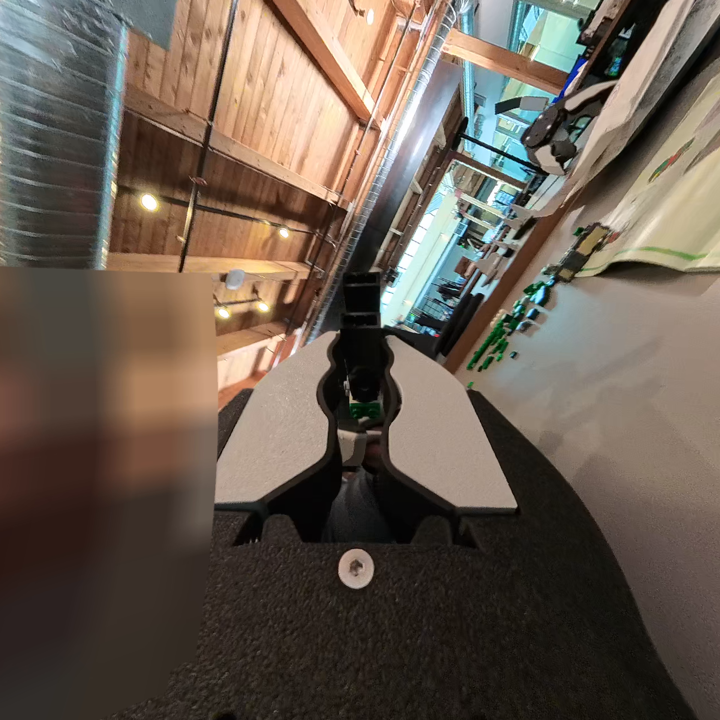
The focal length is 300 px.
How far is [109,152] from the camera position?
1.53 metres

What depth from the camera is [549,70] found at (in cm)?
383.0

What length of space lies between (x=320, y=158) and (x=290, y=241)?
49.24 inches

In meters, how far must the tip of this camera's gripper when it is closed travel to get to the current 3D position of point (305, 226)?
5.36

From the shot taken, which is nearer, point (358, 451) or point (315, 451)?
point (315, 451)

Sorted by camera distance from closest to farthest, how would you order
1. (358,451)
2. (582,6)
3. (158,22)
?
1. (358,451)
2. (158,22)
3. (582,6)

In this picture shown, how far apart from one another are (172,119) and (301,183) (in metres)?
1.77

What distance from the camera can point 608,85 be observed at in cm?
53.5

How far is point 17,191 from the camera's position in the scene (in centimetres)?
134.2

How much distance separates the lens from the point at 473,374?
47.2 cm

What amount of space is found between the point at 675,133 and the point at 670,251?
0.21 m

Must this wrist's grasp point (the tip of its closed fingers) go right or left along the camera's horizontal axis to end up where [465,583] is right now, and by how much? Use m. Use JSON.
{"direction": "right", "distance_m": 0.017}

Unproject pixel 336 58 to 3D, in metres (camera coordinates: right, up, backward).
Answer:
(-0.242, 3.162, -3.166)

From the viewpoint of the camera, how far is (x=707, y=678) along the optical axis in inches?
2.50

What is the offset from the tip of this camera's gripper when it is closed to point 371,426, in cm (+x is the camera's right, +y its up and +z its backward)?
(0.9, -5.9, -8.2)

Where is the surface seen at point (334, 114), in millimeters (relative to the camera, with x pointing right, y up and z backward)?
(-343, 3322, -4095)

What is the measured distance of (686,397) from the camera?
106mm

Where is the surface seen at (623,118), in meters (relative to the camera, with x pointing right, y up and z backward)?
(0.265, 0.243, -0.304)

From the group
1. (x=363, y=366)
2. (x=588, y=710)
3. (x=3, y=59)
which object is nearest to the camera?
(x=588, y=710)

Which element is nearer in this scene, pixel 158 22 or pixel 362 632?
pixel 362 632

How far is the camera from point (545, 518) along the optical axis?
0.199 feet

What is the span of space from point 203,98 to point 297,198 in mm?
1885

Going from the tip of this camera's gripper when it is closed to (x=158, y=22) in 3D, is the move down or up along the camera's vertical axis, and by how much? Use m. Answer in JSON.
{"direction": "up", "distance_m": 1.562}

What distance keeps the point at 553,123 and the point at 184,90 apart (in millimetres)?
3087

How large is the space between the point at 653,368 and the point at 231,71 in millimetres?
3830

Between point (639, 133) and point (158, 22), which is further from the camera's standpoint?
point (158, 22)

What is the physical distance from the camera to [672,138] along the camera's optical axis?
0.26m
